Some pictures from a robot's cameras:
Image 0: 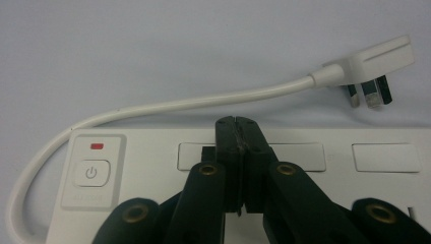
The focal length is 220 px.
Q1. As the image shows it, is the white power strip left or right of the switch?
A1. Right.

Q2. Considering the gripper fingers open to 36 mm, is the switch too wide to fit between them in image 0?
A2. No.

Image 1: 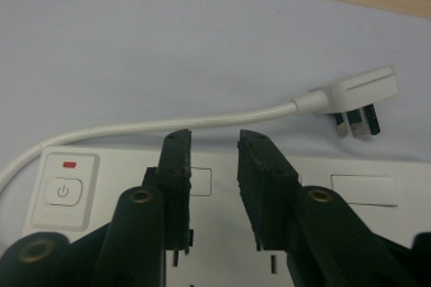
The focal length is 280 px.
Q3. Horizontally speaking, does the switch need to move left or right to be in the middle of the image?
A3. Right.

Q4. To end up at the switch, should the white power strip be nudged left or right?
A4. Left.

